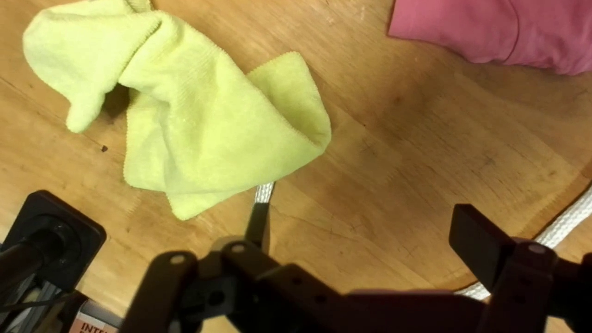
(1) Distance from camera to point (x=235, y=112): does it exceed 0.3m?
Solution: nope
(2) I'd like the distance from the camera to point (x=313, y=265). Use metres.
Solution: Around 0.317m.
(3) Depth reading at point (x=301, y=203) in metres?
Solution: Estimated at 0.300m.
(4) Point (x=235, y=112) is how far from point (x=313, y=265) in metres?
Solution: I get 0.170m.
(5) which is deeper point (x=33, y=64) or point (x=428, y=163)
Solution: Point (x=428, y=163), I'd say.
